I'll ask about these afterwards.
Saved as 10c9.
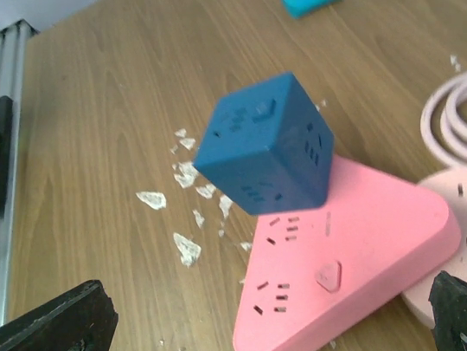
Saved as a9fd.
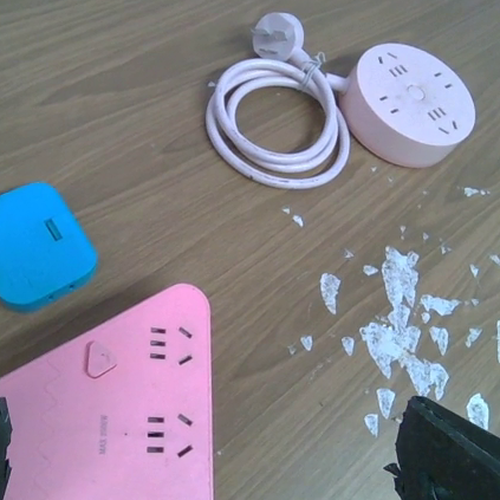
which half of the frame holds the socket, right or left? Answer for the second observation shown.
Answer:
Right
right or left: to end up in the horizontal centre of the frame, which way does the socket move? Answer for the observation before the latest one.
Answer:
Left
